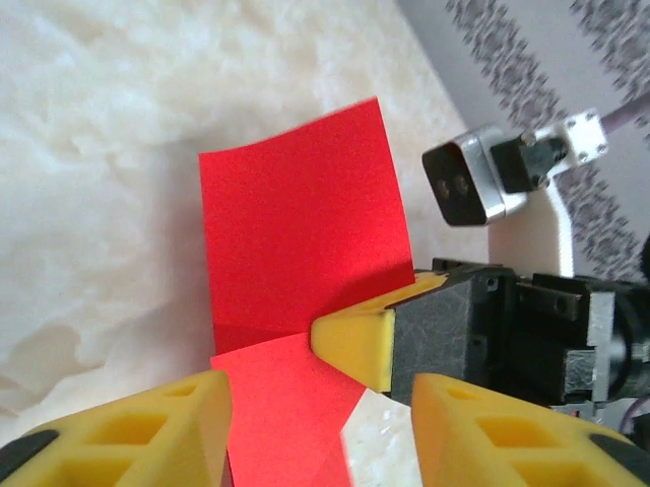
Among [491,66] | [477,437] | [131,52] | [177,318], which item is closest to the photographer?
[477,437]

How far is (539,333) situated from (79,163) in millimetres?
232

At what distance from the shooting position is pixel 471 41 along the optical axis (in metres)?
0.625

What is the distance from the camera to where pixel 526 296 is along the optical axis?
0.546 ft

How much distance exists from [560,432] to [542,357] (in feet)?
0.314

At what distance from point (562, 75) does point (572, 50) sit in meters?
0.033

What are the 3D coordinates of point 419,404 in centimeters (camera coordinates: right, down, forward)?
(2.3, 3.5, 8.9)

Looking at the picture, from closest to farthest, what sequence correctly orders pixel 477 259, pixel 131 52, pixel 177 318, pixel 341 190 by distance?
pixel 341 190, pixel 177 318, pixel 131 52, pixel 477 259

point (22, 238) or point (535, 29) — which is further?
point (535, 29)

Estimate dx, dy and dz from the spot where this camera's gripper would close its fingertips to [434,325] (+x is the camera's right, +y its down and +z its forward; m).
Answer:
(0.045, -0.003, 0.063)

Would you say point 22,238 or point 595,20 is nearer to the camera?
point 22,238

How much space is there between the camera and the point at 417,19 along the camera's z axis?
0.665m

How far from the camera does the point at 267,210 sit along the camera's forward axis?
0.608 feet

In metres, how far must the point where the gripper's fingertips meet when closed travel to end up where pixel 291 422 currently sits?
0.086

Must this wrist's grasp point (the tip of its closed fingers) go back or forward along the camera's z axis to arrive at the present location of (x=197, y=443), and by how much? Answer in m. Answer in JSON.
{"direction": "back", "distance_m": 0.022}

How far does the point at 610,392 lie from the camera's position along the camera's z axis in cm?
17.3

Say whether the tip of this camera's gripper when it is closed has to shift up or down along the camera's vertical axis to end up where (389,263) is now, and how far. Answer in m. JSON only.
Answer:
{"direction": "up", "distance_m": 0.027}

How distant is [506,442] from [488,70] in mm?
674

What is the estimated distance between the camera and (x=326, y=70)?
0.397m

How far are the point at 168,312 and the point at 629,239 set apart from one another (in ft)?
2.119

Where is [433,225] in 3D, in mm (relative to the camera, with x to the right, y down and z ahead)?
(120, -22, 418)

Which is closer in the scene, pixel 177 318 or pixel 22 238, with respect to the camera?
pixel 22 238

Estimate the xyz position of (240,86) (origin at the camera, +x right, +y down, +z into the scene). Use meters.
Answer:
(-0.060, -0.123, 0.306)

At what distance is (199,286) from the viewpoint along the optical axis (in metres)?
0.224

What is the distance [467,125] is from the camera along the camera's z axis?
24.81 inches

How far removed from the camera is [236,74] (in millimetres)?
309

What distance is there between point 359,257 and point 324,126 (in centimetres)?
6.5
